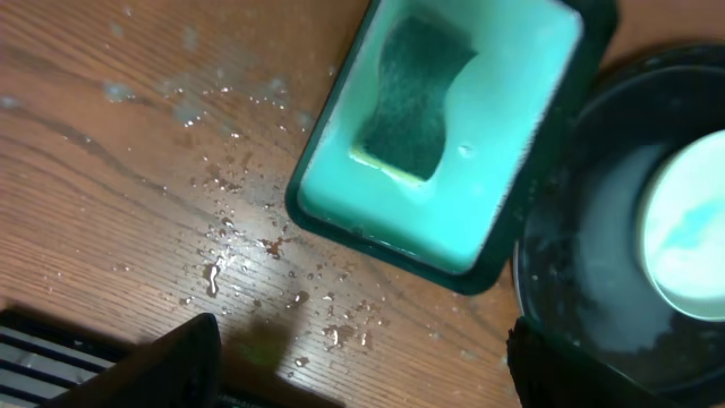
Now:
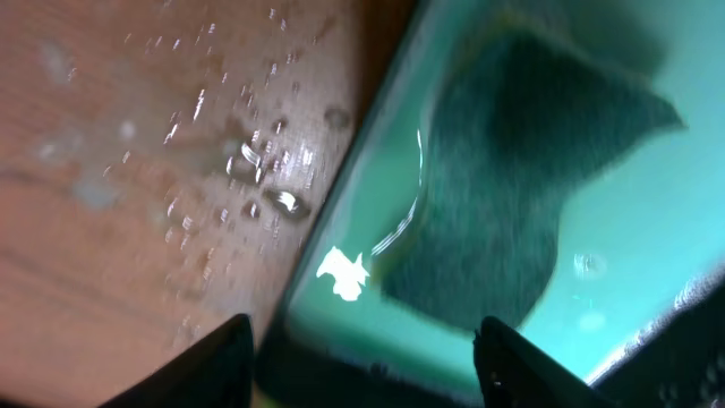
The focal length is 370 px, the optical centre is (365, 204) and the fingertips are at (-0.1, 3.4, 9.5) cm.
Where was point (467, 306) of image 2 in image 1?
[405, 147]
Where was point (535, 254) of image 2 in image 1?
[434, 125]
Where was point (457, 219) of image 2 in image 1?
[394, 104]
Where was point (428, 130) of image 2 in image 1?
[378, 63]
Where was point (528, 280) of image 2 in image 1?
[434, 140]
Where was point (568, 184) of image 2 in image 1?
[442, 87]
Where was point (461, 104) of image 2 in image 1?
[392, 46]
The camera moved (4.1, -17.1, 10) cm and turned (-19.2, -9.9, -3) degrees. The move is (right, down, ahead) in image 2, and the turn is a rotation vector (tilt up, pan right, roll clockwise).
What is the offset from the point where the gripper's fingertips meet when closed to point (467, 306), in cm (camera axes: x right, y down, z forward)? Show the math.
Same point in image 1: (405, 147)
Lens distortion: small
With the camera's turn undone = (405, 147) rotated by (19.2, 9.9, 3) degrees = (488, 7)
Shift in y = 7 − 306 = -299 px
Pixels from centre = 7 − 204 = -197 px
Depth = (focal length × move down − pixels from centre × move ahead) ÷ shift = (370 × (-17.1) − (-197) × 10) ÷ (-299) = (-6327 − (-1970)) ÷ (-299) = -4357 ÷ (-299) = 14.6 cm
Right of the camera = (x − centre x) × depth ÷ focal length = (467 − 365) × 14.6 ÷ 370 = 4.0 cm
Down from the camera = (y − centre y) × depth ÷ focal length = (306 − 204) × 14.6 ÷ 370 = 4.0 cm
Offset = (right, down, depth) − fingertips = (4.0, 4.0, 14.6) − (-0.1, 3.4, 9.5) = (4.1, 0.6, 5.1) cm
Between the fingers? no
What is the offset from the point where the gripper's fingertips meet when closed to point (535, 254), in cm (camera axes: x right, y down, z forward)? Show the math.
Same point in image 1: (434, 125)
Lens distortion: small
With the camera's turn undone = (434, 125) rotated by (19.2, 9.9, 3) degrees = (528, -23)
Shift in y = -23 − 254 = -277 px
Pixels from centre = -23 − 204 = -227 px
Depth = (focal length × move down − pixels from centre × move ahead) ÷ shift = (370 × (-17.1) − (-227) × 10) ÷ (-277) = (-6327 − (-2270)) ÷ (-277) = -4057 ÷ (-277) = 14.6 cm
Right of the camera = (x − centre x) × depth ÷ focal length = (535 − 365) × 14.6 ÷ 370 = 6.7 cm
Down from the camera = (y − centre y) × depth ÷ focal length = (254 − 204) × 14.6 ÷ 370 = 2.0 cm
Offset = (right, down, depth) − fingertips = (6.7, 2.0, 14.6) − (-0.1, 3.4, 9.5) = (6.8, -1.4, 5.1) cm
Between the fingers? no
